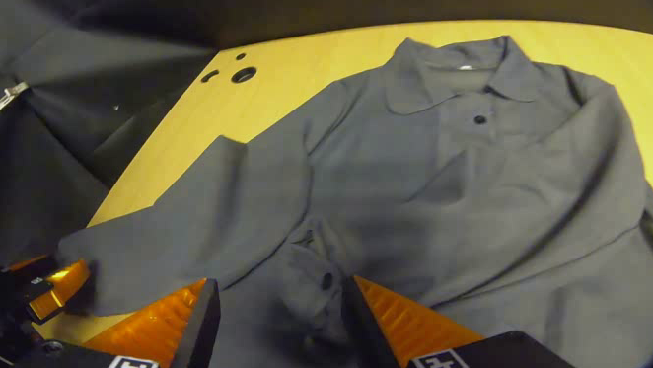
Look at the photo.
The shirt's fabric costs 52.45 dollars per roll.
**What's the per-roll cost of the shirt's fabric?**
52.45 dollars

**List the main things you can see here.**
grey button-up shirt, light wood tabletop, orange-and-black gripper fingers, black fabric

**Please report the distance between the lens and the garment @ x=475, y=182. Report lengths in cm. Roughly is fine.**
27

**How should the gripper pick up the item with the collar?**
Pinch a fold of the fabric gently and lift slowly so it doesn't snag or bunch up.

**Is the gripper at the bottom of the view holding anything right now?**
nothing clearly held; the fingers are open over the shirt

